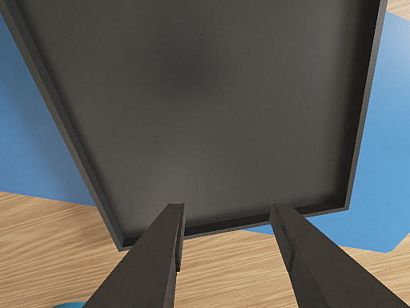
- the tray near <205, 102> z distance from camera (mm): 186
- shallower of the spot at pixel <244, 287> and the spot at pixel <260, 128>: spot at pixel <260, 128>
- which nearer the spot at pixel <115, 199> vs the spot at pixel <184, 11>: spot at pixel <184, 11>
- depth of the spot at pixel <131, 113> (mm): 184
- the spot at pixel <280, 140> z-depth (mm): 208
- range to the spot at pixel <209, 113> (mm): 190
- Euclidean the spot at pixel <260, 128>–the tray near <205, 102> (mm): 49
